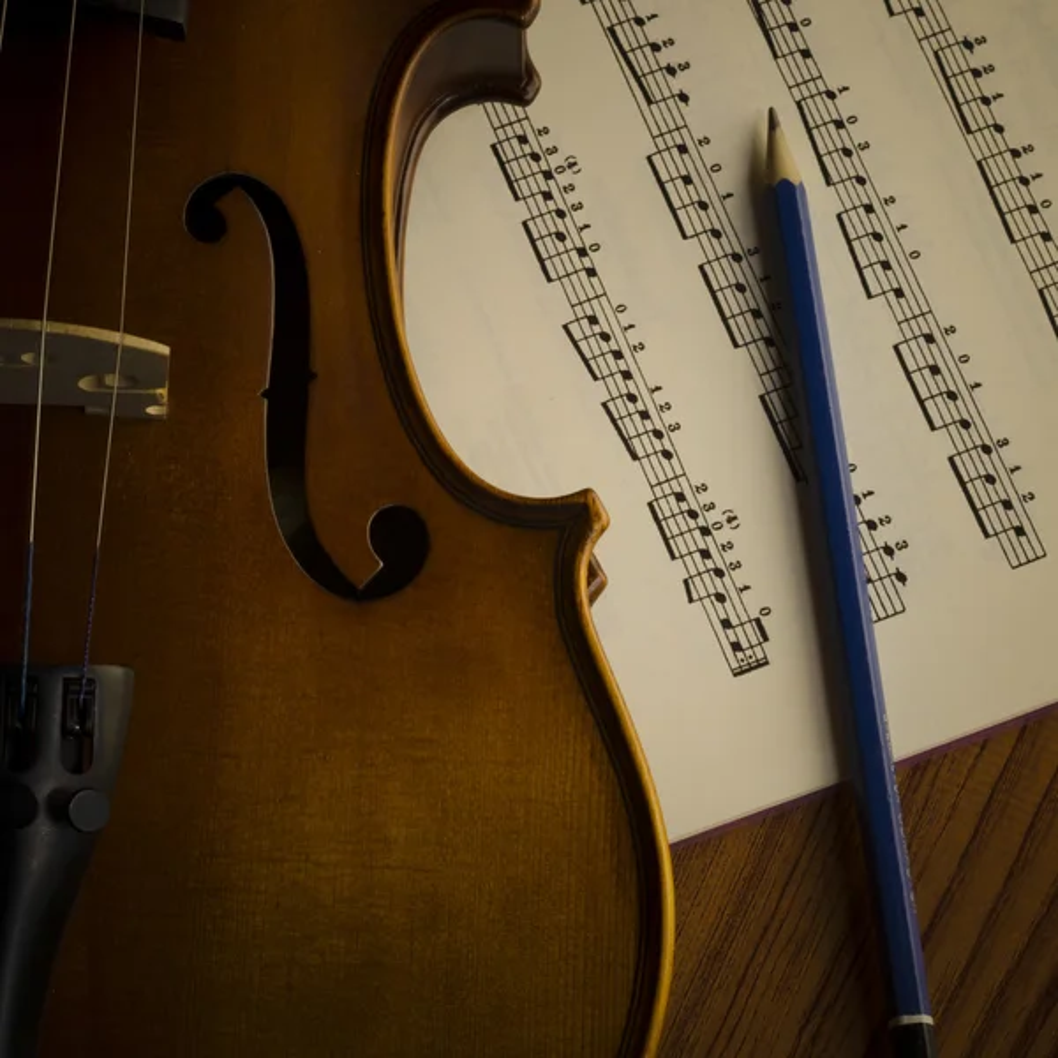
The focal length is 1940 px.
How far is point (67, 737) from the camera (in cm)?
27.2
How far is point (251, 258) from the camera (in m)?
0.305
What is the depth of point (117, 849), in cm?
28.0
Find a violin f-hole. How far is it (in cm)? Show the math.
Location: (293, 402)
Edges: (226, 173), (367, 600)
Span in the image = √((367 − 226)² + (600 − 173)²) = 450 px
True span ≈ 6.9 cm
Distance = focal length × true span / span in the image = 1940 × 6.9 / 450 = 29.7 cm
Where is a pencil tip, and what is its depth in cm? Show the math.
Location: (778, 152)
Edges: (769, 108), (783, 178)
Span in the image = √((783 − 769)² + (178 − 108)²) = 71 px
True span ≈ 1.3 cm
Distance = focal length × true span / span in the image = 1940 × 1.3 / 71 = 35.5 cm
